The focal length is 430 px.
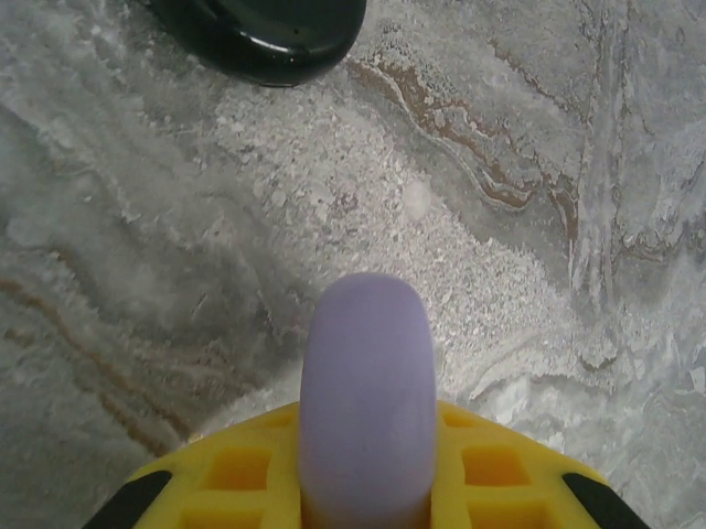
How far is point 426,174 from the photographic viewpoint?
0.14 metres

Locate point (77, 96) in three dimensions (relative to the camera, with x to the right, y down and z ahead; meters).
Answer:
(-0.054, -0.032, 0.082)

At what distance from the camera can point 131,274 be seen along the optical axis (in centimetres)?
8.8

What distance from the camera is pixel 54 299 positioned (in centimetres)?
8.1

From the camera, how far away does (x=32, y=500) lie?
80 mm

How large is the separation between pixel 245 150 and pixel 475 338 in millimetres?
103

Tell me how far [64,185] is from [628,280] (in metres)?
0.25

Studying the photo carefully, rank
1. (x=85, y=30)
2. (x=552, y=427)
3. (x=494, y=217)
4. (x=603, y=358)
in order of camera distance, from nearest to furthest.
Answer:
(x=85, y=30) → (x=494, y=217) → (x=552, y=427) → (x=603, y=358)

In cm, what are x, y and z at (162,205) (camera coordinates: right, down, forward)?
(-4.2, -1.3, 9.2)

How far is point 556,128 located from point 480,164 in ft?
0.18

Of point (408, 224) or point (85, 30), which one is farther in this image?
point (408, 224)

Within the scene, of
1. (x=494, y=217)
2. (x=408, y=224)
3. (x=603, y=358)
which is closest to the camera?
(x=408, y=224)

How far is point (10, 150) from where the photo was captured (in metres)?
0.08

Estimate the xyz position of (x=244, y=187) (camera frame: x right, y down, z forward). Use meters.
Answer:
(-0.027, -0.018, 0.102)

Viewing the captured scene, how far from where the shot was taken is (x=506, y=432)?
0.07 m

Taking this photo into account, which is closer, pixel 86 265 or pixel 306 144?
pixel 86 265

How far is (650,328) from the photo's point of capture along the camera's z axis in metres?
0.25

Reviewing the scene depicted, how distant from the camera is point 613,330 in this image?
0.23 m

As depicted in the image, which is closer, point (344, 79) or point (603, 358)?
point (344, 79)

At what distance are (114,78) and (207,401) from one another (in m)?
0.07

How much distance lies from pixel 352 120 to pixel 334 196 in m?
0.02

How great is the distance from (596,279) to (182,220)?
195 mm

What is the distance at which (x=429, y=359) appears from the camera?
6.5cm
